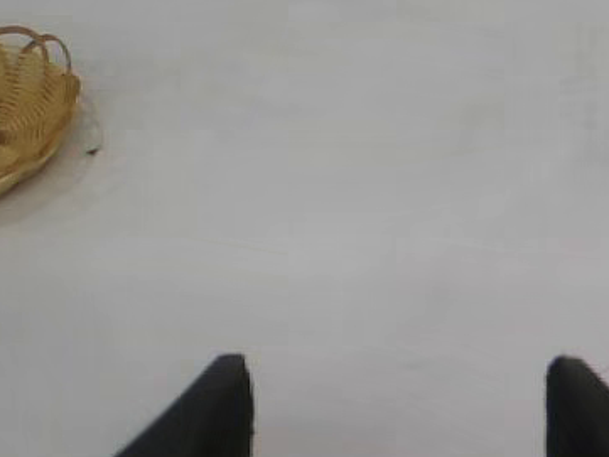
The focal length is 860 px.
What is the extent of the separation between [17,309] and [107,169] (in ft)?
0.29

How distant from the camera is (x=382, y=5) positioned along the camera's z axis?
1.755 feet

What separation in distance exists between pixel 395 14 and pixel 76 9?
7.90 inches

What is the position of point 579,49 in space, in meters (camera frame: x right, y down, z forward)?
(0.161, -0.105, 0.490)

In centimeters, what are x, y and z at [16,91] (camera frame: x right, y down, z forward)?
(-15.7, -7.6, 49.8)

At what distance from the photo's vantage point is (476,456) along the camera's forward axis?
346mm

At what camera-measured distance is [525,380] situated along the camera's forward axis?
0.36 m

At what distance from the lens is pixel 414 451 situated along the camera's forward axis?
35.0cm

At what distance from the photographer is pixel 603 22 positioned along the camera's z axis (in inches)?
19.80

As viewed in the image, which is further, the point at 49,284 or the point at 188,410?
the point at 49,284

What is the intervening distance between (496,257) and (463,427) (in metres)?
0.09

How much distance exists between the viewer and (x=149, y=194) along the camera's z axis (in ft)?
1.50

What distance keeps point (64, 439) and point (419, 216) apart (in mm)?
186

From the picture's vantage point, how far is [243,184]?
454 mm

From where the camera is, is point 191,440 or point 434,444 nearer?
point 191,440

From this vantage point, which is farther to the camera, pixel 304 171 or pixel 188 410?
pixel 304 171

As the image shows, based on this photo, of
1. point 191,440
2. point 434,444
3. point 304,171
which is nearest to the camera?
point 191,440

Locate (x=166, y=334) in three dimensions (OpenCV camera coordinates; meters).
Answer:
(-0.061, 0.048, 0.402)

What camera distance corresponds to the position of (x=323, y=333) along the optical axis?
39.1cm

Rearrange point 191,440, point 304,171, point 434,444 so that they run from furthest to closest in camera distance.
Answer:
point 304,171
point 434,444
point 191,440

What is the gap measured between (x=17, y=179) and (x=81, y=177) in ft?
0.10

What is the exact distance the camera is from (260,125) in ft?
1.57

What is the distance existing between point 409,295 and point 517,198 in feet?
0.26
